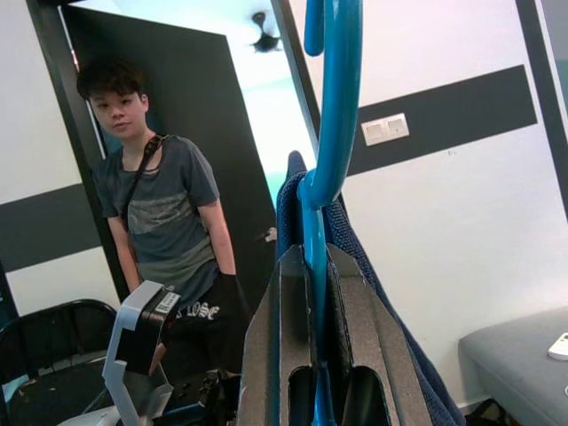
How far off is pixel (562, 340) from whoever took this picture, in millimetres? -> 990
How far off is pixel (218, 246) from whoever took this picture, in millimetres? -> 1154
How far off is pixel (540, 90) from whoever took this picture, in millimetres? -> 1264
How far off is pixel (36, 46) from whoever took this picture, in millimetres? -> 1130
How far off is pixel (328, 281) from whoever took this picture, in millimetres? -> 87
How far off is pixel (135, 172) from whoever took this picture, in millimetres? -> 1131
